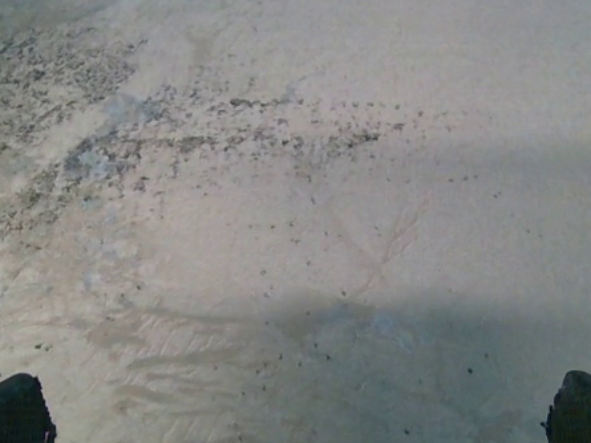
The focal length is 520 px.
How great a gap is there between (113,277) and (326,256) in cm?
8.7

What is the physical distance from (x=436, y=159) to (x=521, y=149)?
0.040 metres

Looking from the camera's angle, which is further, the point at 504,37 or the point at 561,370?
the point at 504,37

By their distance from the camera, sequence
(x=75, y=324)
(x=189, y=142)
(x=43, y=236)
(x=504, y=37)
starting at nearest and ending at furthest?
(x=75, y=324)
(x=43, y=236)
(x=189, y=142)
(x=504, y=37)

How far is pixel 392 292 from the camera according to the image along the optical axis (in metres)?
0.201

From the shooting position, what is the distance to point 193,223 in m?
0.224

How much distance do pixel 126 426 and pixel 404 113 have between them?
18.4 cm

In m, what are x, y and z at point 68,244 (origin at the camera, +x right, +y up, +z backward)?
(-0.097, -0.010, -0.220)

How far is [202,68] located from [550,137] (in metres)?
0.180

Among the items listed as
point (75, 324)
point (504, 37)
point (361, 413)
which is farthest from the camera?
point (504, 37)

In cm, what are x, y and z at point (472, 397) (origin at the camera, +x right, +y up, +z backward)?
(6.0, -6.0, -17.7)

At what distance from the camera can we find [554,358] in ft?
0.600

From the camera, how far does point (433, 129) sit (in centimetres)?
24.9

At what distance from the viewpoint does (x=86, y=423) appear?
0.580 feet

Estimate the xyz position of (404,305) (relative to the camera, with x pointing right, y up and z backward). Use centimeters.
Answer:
(4.1, -3.2, -19.7)

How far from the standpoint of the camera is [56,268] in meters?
0.213

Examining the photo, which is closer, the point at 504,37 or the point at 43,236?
the point at 43,236

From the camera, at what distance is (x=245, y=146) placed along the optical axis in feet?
0.815

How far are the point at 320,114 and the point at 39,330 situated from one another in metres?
0.158

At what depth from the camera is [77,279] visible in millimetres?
210

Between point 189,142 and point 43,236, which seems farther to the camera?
point 189,142

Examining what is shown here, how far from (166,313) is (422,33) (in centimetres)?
20.7

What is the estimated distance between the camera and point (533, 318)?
192mm
